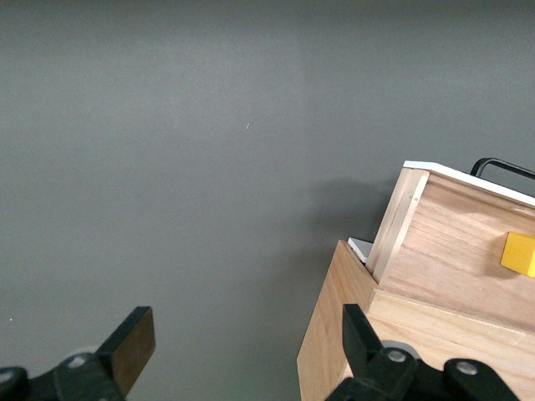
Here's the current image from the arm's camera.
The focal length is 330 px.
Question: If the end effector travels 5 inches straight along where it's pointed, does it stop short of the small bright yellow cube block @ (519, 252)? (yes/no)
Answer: Yes

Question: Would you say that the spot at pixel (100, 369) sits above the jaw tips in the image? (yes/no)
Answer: No

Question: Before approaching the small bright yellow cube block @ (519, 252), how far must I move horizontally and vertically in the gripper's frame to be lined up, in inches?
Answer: 13.8 to the right and 1.1 down

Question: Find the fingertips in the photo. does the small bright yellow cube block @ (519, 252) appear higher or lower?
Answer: Higher

